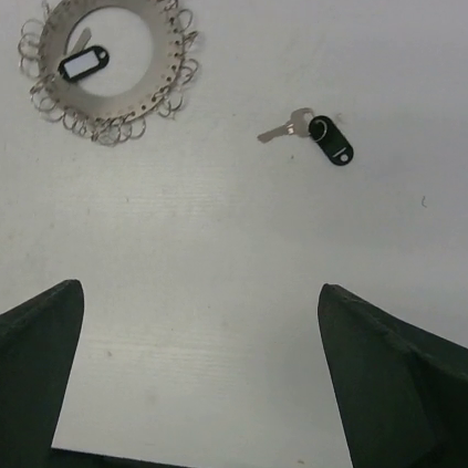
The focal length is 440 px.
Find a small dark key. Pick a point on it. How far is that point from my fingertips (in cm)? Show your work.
Where the fingertips would meet: at (200, 289), depth ≈ 14.9 cm
Small dark key: at (328, 136), depth ≈ 37.2 cm
Ahead = object depth - fingertip depth = 37.2 - 14.9 = 22.3 cm
Right of the fingertips ≈ 10.5 cm
Down from the fingertips ≈ -10.2 cm
Total distance = √(ahead² + right² + down²) = √(22.3² + 10.5² + (-10.2)²) = 26.7 cm
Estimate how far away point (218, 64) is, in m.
0.39
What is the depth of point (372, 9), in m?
0.37
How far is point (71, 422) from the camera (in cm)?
40.3
